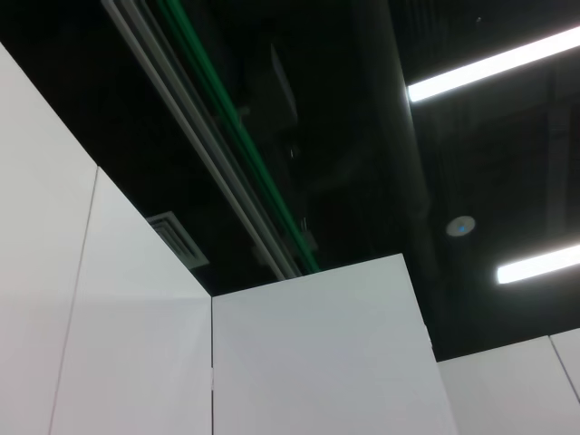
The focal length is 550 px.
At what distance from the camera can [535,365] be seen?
1.489 m

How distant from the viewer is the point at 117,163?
8.951 feet

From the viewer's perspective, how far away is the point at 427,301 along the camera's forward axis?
164.89 inches

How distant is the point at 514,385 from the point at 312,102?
5.485ft

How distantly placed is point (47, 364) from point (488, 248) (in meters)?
3.610

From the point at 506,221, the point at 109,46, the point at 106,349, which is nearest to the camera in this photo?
the point at 106,349

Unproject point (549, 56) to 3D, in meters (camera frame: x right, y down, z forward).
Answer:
(1.285, -0.793, 2.699)

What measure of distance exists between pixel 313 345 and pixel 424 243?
2.876 metres

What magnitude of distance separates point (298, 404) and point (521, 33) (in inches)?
93.15

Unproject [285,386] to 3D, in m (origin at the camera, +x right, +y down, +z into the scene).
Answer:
(0.002, 0.267, 0.887)

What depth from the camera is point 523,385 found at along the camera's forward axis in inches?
57.35

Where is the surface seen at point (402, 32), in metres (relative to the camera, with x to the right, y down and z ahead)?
(0.539, -0.854, 2.525)

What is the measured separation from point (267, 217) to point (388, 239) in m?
0.889

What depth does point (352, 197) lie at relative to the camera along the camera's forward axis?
128.46 inches

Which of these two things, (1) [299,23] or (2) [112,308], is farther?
(1) [299,23]

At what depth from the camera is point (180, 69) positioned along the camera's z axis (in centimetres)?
241.1

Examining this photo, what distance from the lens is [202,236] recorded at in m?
3.227

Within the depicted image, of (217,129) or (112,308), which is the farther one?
(217,129)

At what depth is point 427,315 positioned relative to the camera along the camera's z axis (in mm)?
4327

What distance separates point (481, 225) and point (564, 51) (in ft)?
4.094

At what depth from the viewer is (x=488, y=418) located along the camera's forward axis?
4.660 ft

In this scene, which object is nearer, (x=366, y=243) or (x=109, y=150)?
(x=109, y=150)

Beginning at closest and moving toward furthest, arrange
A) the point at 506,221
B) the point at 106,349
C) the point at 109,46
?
1. the point at 106,349
2. the point at 109,46
3. the point at 506,221
